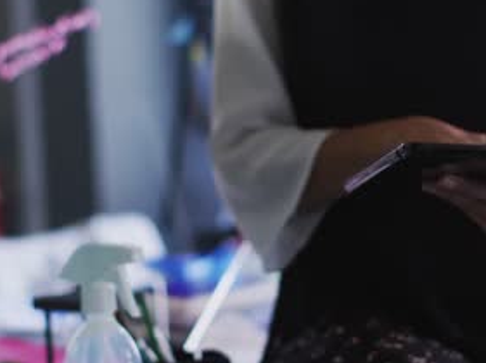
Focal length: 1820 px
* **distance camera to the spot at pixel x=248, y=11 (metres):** 2.124
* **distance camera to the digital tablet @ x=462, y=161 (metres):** 1.769
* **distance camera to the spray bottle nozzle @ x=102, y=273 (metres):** 1.910
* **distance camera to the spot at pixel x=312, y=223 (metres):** 2.062
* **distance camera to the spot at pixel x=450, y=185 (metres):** 1.832
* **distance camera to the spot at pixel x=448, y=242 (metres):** 2.060
